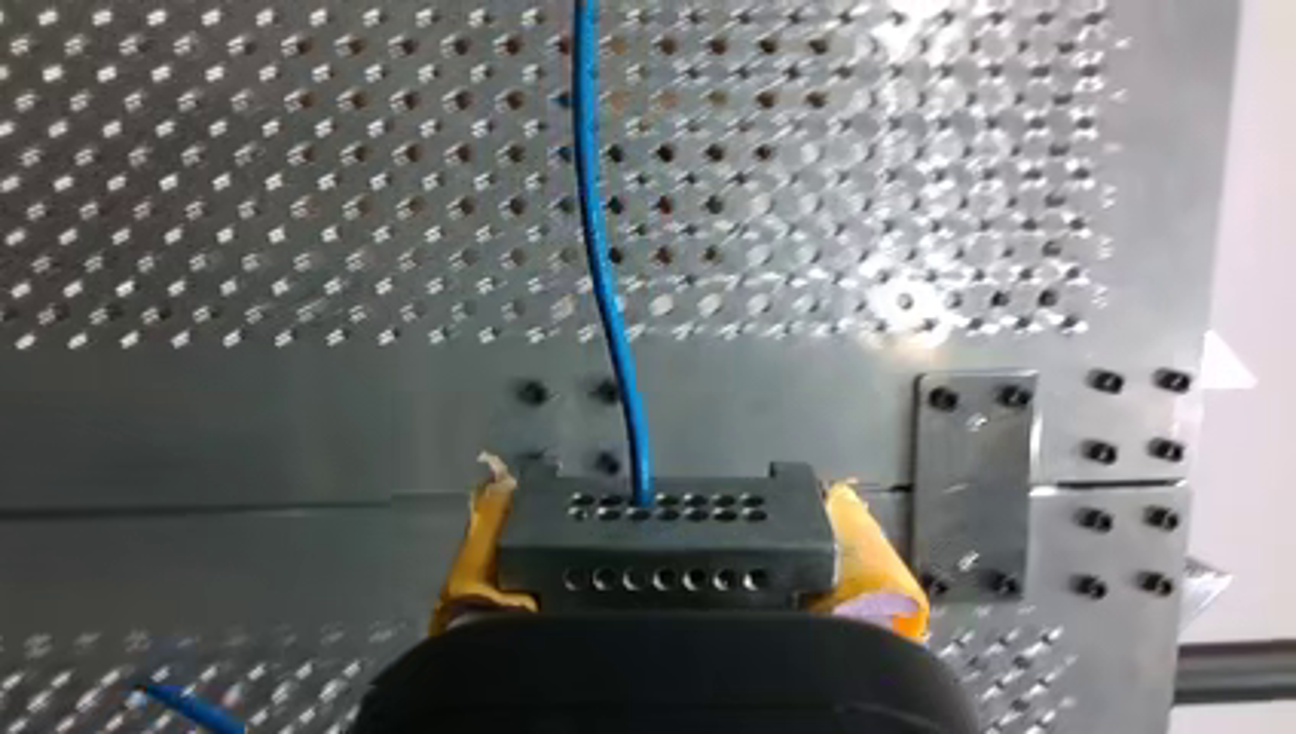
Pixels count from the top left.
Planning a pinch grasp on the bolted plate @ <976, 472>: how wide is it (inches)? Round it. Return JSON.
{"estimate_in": 2}

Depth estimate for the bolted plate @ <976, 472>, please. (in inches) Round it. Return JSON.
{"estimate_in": 15}

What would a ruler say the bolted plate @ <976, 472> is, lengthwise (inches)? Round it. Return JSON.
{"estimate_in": 4}

